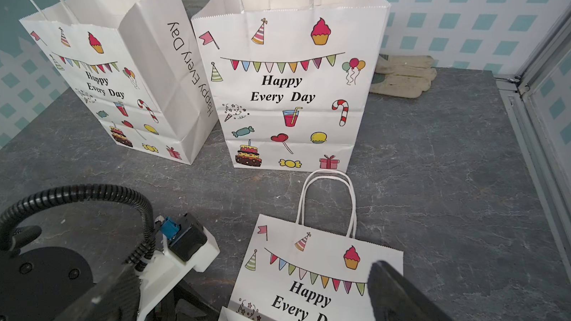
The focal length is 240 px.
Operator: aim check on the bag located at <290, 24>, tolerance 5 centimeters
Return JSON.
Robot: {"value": false}
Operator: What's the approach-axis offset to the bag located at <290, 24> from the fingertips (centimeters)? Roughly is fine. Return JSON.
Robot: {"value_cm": 22}
